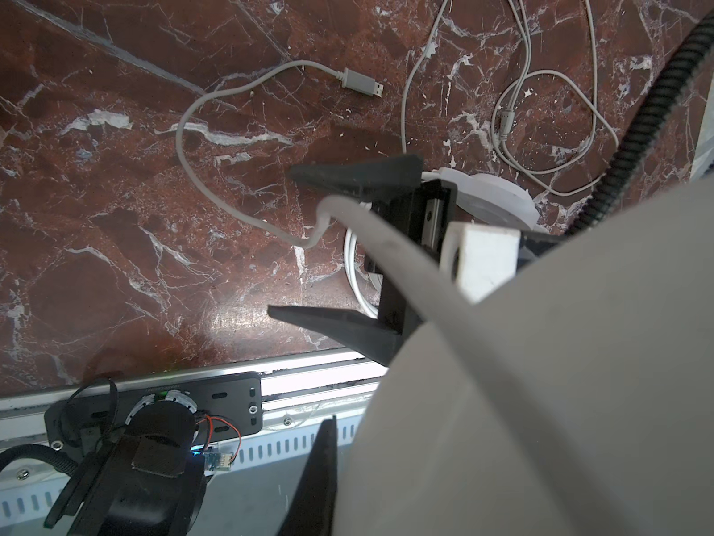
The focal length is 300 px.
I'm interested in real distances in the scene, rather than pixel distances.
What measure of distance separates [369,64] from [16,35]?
305 millimetres

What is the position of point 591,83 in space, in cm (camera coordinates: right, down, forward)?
(34.0, -25.0, 44.2)

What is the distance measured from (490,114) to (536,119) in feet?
0.259

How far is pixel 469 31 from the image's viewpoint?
36.4 cm

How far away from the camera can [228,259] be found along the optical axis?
322mm

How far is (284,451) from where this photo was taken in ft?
1.269

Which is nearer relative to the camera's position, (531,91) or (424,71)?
(424,71)

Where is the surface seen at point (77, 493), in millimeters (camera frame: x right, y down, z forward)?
(-184, 138, 194)

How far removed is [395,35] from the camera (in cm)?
33.5

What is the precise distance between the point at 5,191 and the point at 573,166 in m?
0.668

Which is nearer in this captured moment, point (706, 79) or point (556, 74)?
point (556, 74)

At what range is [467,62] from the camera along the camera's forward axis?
1.215 ft

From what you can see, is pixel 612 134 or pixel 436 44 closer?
pixel 436 44

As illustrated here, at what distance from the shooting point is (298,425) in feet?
1.260

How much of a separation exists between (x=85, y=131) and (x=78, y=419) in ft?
0.844

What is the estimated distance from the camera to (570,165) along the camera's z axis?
45.8 cm

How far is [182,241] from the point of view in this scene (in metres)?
0.303

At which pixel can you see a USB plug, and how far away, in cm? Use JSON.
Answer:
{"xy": [362, 86], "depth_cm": 33.2}
